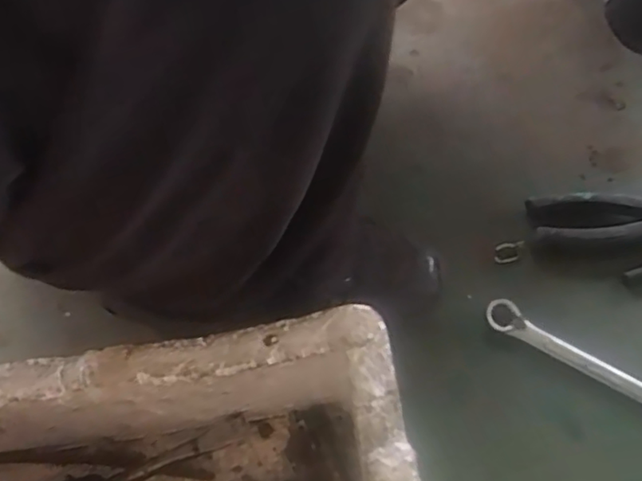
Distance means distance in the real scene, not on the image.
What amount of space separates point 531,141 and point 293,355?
348mm

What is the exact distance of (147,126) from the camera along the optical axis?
0.449 feet

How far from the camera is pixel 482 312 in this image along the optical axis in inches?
20.13

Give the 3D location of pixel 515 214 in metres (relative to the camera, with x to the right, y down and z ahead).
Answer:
(0.165, -0.022, 0.548)

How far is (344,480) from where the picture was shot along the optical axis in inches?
16.90

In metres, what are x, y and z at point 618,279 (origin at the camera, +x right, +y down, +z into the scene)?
(0.240, 0.031, 0.521)

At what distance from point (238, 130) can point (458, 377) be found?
38.0 centimetres

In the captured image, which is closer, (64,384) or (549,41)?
(64,384)

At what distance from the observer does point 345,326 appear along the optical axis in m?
0.355

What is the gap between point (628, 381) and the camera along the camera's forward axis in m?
0.478

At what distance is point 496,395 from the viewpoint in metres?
0.479

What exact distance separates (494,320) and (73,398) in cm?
31.5

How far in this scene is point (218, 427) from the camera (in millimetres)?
433

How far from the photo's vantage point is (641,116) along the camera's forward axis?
59.5cm

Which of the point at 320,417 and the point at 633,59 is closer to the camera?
the point at 320,417

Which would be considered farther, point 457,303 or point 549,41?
point 549,41

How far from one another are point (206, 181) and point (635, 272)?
1.494ft

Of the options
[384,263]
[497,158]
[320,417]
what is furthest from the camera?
[497,158]

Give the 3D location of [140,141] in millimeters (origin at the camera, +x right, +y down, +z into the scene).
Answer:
(-40, -22, 140)

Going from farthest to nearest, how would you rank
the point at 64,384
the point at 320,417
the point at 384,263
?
the point at 384,263, the point at 320,417, the point at 64,384

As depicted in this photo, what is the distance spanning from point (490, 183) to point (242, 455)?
12.26 inches

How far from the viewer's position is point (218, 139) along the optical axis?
5.92 inches
